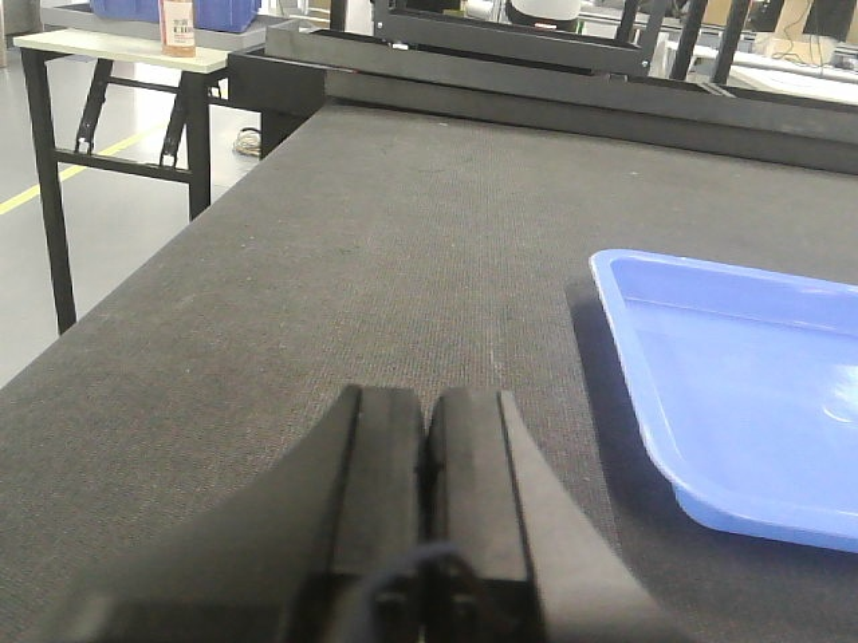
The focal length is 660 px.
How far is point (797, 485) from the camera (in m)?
0.329
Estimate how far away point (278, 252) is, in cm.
50.3
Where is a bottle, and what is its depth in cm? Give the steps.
Location: (177, 27)
Edge pixels: (160, 29), (193, 27)
Span in the image = √((193 - 160)² + (29 - 27)²) = 33 px
True span ≈ 6.0 cm
Distance from the camera = focal length × true span / span in the image = 660 × 6.0 / 33 = 120.0 cm
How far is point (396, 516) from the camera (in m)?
0.081
